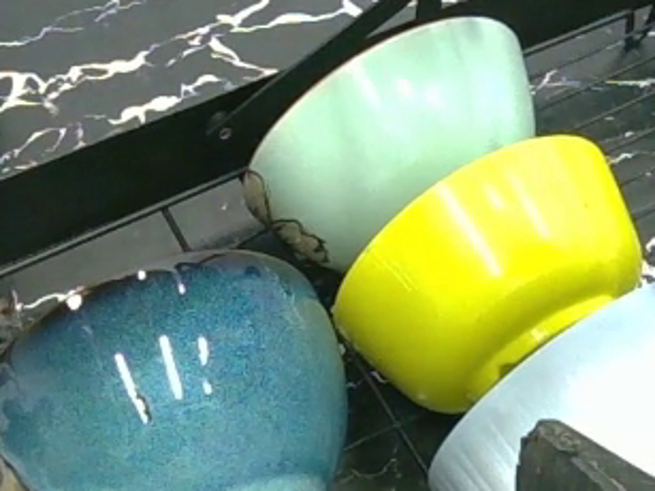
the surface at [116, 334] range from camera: 0.246 metres
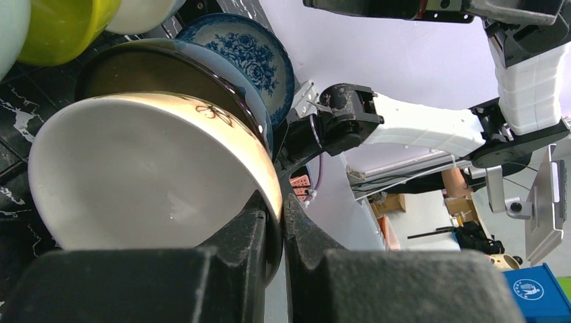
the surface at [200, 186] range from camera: 0.151 metres
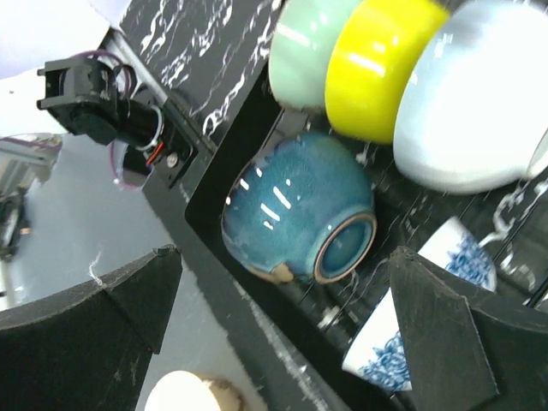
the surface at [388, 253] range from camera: 0.312 metres
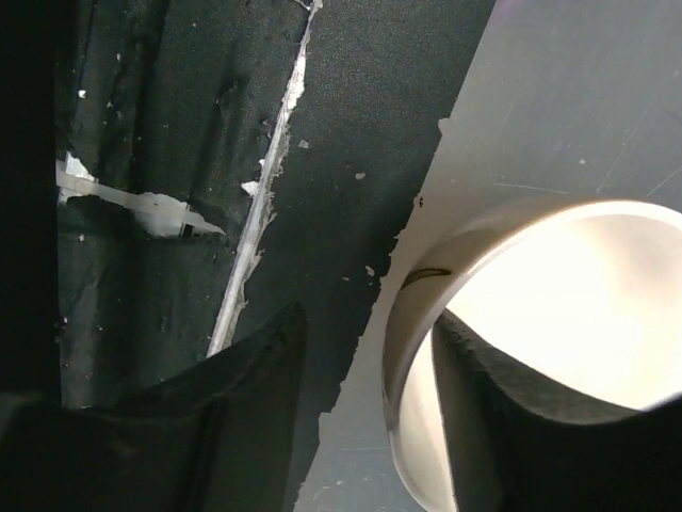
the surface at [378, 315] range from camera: 0.186 metres
